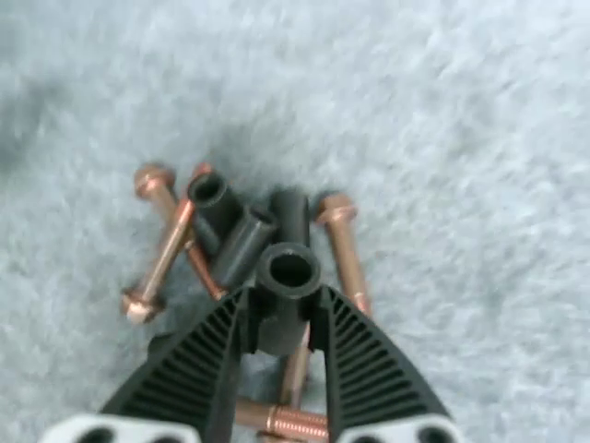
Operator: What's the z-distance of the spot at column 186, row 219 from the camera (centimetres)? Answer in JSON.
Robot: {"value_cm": 18.7}
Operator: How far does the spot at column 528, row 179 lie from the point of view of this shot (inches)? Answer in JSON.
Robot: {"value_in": 7.6}
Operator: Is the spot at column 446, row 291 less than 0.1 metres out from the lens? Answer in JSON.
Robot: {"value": false}
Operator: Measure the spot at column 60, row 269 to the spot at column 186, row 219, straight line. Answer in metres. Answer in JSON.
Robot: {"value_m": 0.071}
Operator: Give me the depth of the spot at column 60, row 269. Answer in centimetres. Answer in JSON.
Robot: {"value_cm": 20.1}
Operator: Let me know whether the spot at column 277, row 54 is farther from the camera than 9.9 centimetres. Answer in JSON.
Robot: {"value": true}
